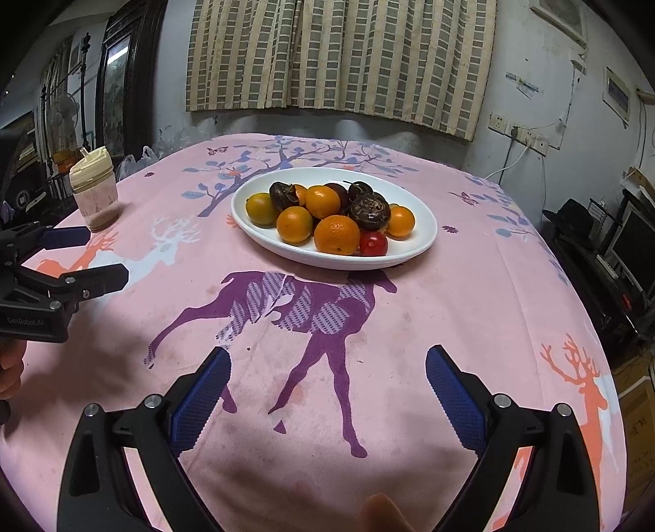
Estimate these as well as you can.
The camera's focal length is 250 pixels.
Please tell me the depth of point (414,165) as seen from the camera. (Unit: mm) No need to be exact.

577 millimetres

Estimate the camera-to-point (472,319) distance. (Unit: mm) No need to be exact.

207 millimetres

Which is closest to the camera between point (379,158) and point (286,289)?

point (286,289)

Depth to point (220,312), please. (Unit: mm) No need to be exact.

194 millimetres

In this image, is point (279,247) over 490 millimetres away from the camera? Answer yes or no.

no

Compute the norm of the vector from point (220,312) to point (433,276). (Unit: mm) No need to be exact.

209 millimetres

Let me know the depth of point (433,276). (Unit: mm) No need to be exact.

249 millimetres

